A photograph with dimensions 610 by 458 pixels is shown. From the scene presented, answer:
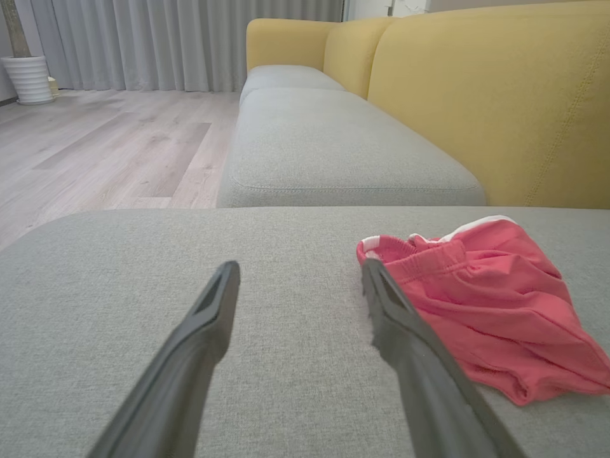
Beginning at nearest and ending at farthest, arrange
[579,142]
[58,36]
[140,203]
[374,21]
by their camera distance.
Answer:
1. [579,142]
2. [140,203]
3. [374,21]
4. [58,36]

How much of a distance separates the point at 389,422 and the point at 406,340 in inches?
5.65

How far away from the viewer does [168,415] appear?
56 mm

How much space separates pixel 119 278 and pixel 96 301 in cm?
3.2

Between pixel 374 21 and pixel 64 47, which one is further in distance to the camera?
pixel 64 47

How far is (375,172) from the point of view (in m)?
0.63

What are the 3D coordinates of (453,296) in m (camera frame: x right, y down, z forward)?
(0.108, 0.049, 0.224)

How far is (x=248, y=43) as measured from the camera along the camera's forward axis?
257.7 cm

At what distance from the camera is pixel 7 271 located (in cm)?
29.9

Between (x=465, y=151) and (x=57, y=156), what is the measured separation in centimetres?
189.0

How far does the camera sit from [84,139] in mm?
1827

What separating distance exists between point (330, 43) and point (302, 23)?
1.303 ft

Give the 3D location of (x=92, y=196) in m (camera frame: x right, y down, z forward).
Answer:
(-0.857, -0.130, 1.223)

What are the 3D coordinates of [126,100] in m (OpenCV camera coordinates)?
(-1.669, -1.204, 2.867)

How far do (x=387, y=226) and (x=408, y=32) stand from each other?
107.2 cm

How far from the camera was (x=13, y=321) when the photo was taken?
0.785 feet

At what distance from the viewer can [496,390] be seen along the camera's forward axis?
205 mm

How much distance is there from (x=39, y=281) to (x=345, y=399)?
0.30 m

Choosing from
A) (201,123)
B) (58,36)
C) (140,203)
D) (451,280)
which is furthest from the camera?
(58,36)

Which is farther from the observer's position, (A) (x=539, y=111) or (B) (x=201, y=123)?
(B) (x=201, y=123)

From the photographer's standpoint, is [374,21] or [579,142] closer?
[579,142]

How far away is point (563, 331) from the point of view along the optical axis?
0.20 meters

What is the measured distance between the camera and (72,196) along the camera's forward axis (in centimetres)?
121.2
